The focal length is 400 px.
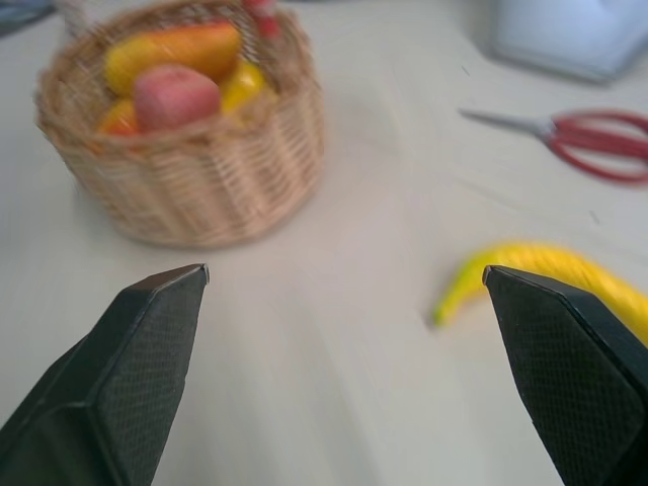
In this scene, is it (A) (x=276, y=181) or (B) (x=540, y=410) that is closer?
(B) (x=540, y=410)

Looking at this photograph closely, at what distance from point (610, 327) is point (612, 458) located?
0.066 ft

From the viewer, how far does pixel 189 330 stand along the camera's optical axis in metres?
0.091

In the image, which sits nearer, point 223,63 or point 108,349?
point 108,349

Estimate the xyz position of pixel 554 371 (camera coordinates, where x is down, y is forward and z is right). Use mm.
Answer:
(24, 73, 44)

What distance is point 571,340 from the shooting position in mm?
69

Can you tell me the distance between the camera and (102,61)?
32.9 centimetres

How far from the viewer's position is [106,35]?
320 mm

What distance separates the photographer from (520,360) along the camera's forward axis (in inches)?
3.38

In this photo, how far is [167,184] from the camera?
0.820 feet

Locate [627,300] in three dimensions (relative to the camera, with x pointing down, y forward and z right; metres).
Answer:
(0.031, 0.216, 0.169)

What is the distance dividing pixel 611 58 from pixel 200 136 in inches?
16.68

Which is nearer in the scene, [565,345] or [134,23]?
[565,345]

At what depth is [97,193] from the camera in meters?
0.278

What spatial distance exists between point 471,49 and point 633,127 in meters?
0.192

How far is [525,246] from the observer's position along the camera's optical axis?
249mm

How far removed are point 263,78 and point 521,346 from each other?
1.105 ft

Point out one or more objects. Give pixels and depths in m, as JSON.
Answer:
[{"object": "basket", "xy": [201, 193], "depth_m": 0.256}]
